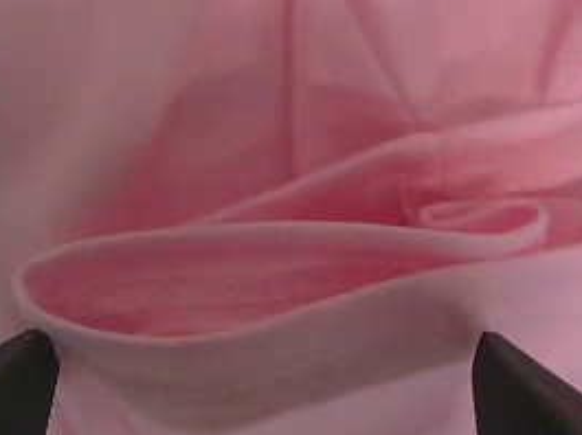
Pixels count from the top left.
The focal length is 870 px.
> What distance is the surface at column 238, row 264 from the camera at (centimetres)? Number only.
15.7
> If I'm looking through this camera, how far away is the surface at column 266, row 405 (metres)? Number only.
0.154
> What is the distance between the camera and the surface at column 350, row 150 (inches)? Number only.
6.8
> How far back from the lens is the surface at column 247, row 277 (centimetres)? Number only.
15.8
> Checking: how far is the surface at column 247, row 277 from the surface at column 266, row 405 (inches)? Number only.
0.9
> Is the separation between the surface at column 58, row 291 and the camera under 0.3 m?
Yes
